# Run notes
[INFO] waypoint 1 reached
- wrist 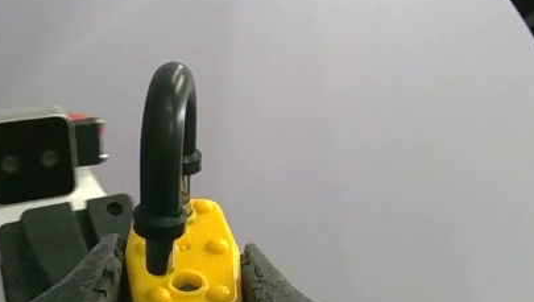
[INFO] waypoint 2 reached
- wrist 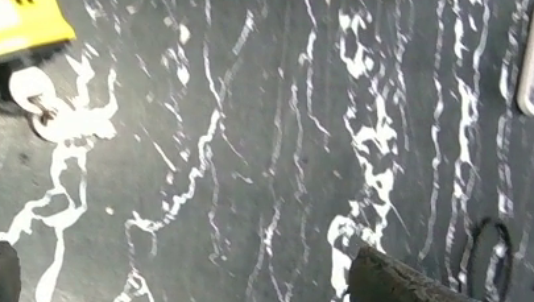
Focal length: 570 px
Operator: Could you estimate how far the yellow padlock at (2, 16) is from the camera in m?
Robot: 0.215 metres.
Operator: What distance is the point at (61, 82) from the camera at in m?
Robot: Close to 0.258 metres.
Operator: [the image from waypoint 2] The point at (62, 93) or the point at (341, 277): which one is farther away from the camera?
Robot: The point at (341, 277) is the more distant one.
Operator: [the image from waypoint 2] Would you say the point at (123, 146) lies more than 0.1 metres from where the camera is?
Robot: yes
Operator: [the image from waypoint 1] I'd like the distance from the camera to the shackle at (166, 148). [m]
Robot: It's about 0.108 metres away.
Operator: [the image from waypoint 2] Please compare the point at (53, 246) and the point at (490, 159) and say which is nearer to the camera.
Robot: The nearer one is the point at (53, 246).
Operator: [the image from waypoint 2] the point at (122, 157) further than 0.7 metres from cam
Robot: no
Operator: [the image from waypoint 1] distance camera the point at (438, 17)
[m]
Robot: Somewhere near 0.815 metres.
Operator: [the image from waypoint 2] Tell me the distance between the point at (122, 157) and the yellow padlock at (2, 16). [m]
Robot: I'd say 0.090 metres.
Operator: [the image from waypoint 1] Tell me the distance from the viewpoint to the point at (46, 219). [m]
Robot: That's 0.228 metres.
